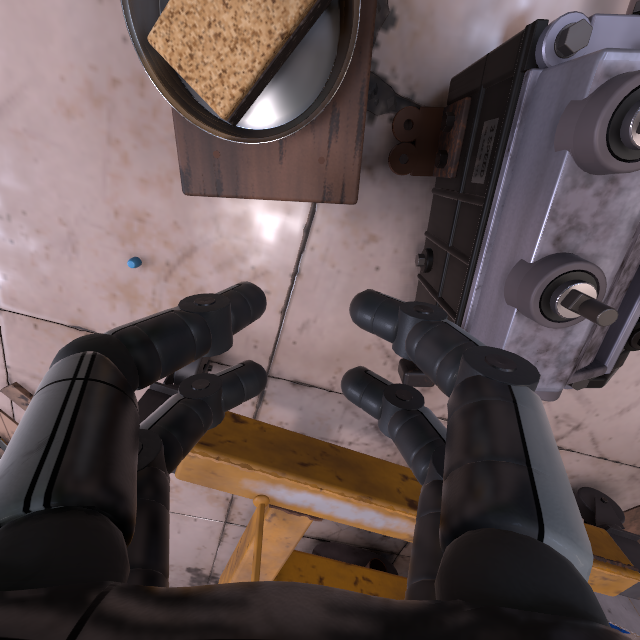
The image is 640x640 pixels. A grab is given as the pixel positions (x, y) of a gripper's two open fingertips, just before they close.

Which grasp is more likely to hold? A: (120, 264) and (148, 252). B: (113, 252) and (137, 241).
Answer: A

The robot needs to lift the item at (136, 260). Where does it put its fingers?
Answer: [[127, 267], [145, 255]]

